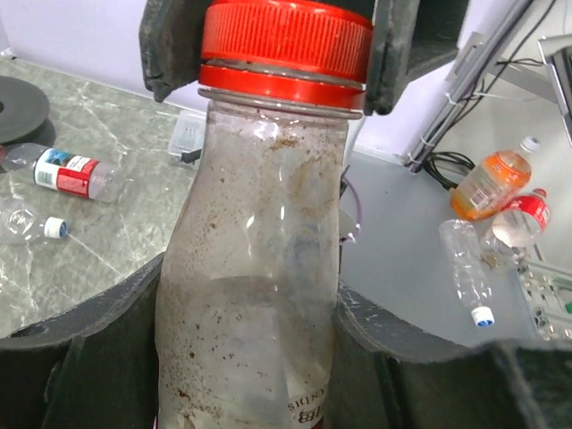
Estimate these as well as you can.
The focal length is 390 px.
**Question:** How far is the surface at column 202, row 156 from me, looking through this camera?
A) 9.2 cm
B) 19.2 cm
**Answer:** A

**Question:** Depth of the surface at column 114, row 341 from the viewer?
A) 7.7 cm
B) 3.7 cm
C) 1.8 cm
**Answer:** A

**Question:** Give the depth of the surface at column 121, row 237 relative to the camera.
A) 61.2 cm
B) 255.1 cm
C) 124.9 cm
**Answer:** A

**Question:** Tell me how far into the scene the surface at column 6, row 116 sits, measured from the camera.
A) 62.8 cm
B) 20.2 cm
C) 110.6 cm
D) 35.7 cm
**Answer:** A

